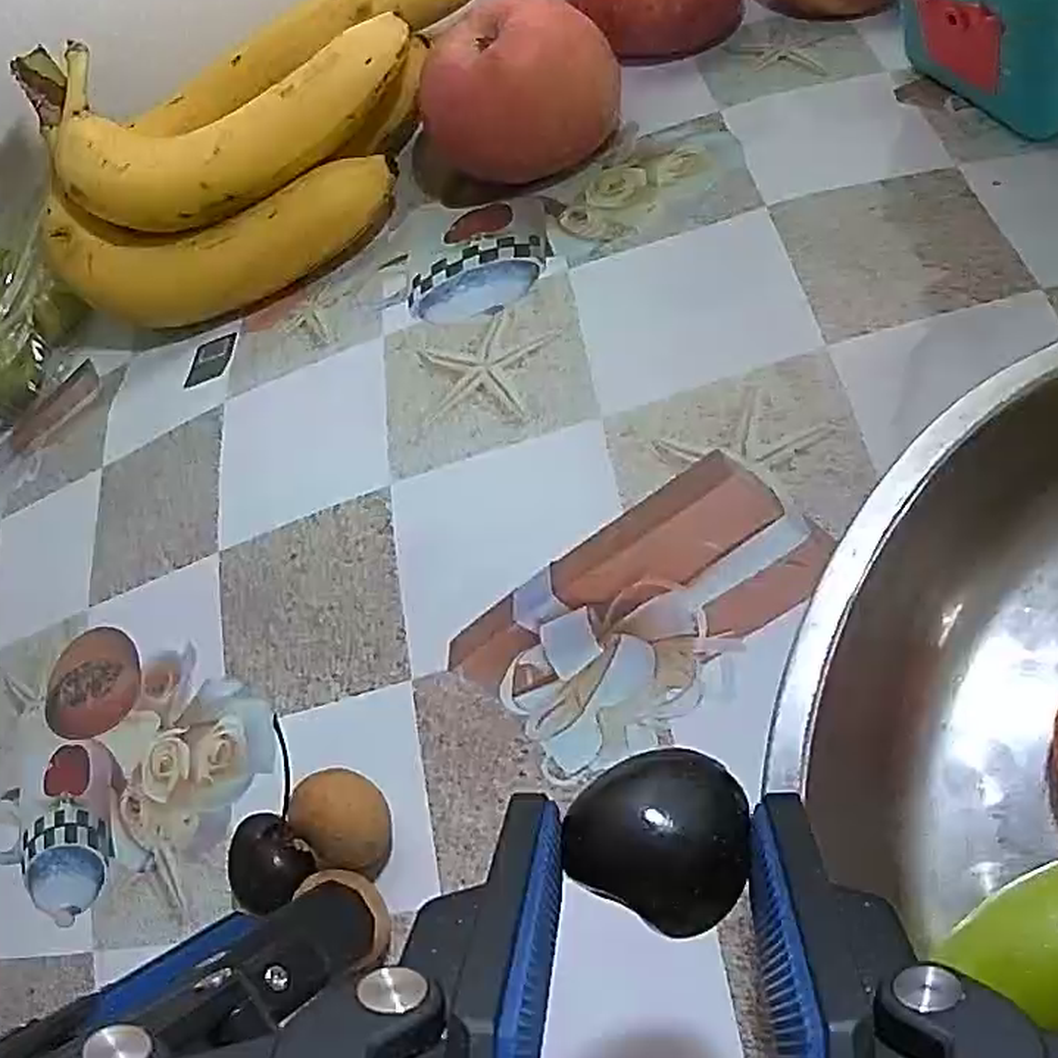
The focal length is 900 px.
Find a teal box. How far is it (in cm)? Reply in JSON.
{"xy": [1045, 46], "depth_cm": 21.9}
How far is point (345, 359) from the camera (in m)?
0.288
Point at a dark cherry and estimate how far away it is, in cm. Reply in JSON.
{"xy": [652, 836], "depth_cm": 11.7}
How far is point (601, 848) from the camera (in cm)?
11.9
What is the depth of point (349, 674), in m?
0.244
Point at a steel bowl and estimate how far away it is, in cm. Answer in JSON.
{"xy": [1020, 543], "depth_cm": 20.3}
